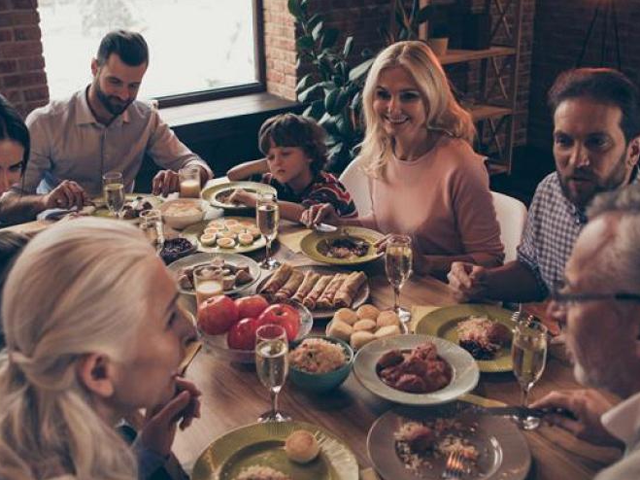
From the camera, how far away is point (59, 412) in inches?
43.4

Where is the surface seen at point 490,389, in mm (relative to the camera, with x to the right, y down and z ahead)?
(371, 324, 1681)

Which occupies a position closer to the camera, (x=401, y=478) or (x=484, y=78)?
(x=401, y=478)

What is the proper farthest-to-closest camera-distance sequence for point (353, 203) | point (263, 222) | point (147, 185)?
1. point (147, 185)
2. point (353, 203)
3. point (263, 222)

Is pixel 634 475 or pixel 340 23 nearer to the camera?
pixel 634 475

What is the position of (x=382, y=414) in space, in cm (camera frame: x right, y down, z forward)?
(13, 36, 161)

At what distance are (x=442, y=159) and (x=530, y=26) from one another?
3.71 metres

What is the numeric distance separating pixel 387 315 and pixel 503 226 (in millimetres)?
941

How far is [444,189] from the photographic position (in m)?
2.53

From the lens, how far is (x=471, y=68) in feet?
17.5

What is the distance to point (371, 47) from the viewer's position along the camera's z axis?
191 inches

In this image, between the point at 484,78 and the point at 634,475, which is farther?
the point at 484,78

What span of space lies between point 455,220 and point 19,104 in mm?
2388

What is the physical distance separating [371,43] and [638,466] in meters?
4.10

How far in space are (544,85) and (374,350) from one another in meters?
4.65

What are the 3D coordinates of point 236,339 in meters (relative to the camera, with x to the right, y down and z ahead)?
(-0.19, 0.23, 1.77)

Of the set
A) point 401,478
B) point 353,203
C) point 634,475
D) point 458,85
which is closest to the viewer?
point 634,475

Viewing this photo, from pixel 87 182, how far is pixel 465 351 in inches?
87.3

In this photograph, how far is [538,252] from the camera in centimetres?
237

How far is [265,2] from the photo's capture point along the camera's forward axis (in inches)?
186

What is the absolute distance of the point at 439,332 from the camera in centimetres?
189

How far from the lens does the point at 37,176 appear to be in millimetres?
3271

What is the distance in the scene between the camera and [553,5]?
18.6 ft
